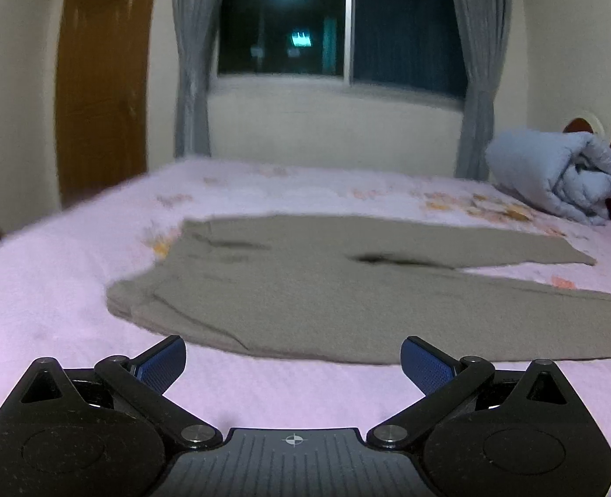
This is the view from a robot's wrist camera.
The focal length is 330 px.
Prompt: If I'm looking through this camera, how far away is point (502, 259)? Roughly is fine. Tell me briefly.
Response: It's about 0.5 m away.

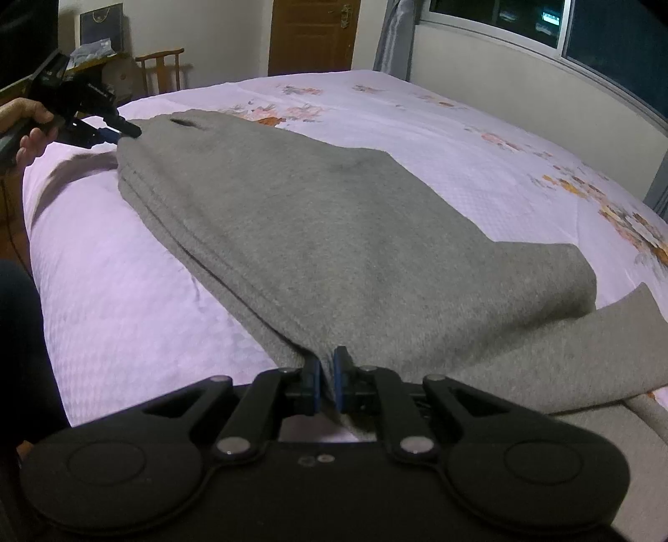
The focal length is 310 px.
Prompt: If I'm looking through this camera, how far away is point (497, 97)? Roughly is fine. Tell me briefly.
Response: It's about 1.2 m away.

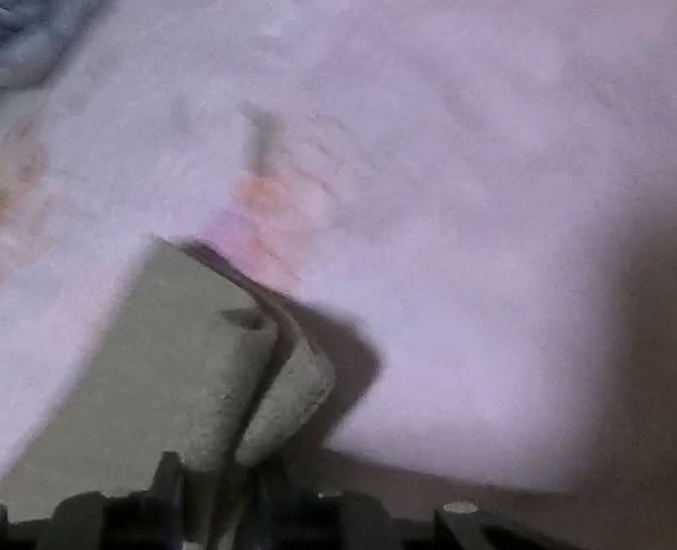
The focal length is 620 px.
Prompt: If I'm looking through this camera, how far away is point (414, 95)? Roughly is fine. Tell me briefly.
Response: It's about 0.2 m away.

